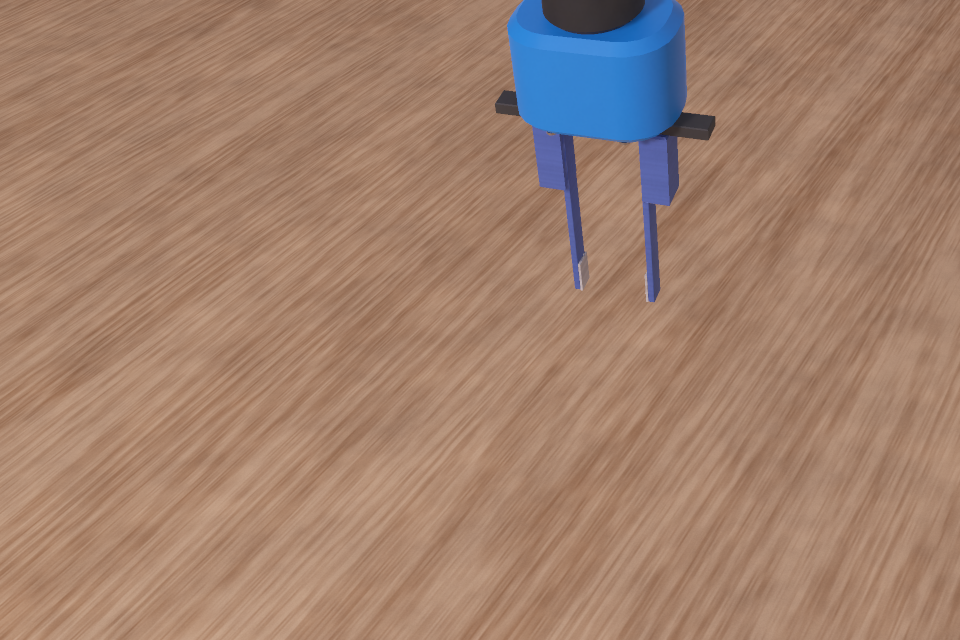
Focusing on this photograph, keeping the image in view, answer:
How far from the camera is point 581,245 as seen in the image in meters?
0.685

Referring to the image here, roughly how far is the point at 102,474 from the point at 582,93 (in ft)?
1.430

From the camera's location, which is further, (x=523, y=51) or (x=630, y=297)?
(x=630, y=297)

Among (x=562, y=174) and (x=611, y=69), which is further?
(x=562, y=174)

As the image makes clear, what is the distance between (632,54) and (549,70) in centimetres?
3.8

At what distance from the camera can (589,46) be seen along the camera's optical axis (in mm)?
568

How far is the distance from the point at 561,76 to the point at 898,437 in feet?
1.252

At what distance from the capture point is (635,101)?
0.578 m

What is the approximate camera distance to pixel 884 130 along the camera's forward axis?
1203mm

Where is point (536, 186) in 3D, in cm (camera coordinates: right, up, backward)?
(4.7, 11.2, -115.4)

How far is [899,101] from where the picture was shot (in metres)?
1.252

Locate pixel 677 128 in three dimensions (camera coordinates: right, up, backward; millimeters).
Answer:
(87, 84, -603)

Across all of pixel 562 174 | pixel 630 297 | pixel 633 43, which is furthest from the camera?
pixel 630 297

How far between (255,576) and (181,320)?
29.3 cm

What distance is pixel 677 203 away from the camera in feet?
3.650

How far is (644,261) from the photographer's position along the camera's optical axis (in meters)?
1.037

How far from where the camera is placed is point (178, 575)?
2.540 ft

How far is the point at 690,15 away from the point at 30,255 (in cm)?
74.4

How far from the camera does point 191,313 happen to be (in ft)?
3.329

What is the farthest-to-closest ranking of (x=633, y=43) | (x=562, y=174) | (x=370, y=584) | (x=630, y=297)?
1. (x=630, y=297)
2. (x=370, y=584)
3. (x=562, y=174)
4. (x=633, y=43)

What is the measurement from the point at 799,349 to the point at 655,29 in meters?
0.410

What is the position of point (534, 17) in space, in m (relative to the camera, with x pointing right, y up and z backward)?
(0.023, 0.129, -0.586)
